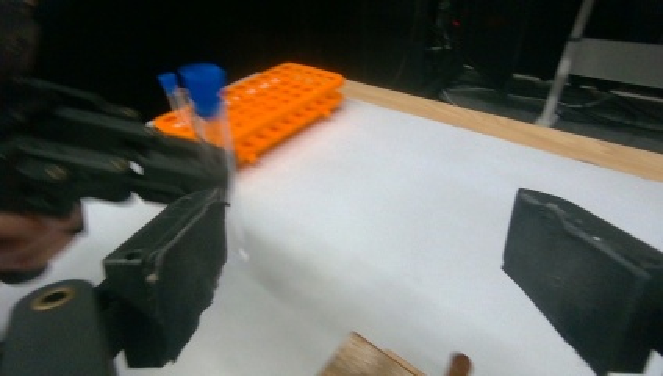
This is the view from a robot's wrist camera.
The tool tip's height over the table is sixteen centimetres.
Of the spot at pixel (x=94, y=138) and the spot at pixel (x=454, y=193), the spot at pixel (x=454, y=193) is lower.
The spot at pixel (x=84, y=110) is sixteen centimetres above the table.
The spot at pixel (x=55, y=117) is seventeen centimetres above the table.
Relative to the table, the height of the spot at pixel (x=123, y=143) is fifteen centimetres.
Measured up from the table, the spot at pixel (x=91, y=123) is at sixteen centimetres.
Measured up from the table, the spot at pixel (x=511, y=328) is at zero centimetres.
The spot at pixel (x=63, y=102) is seventeen centimetres above the table.
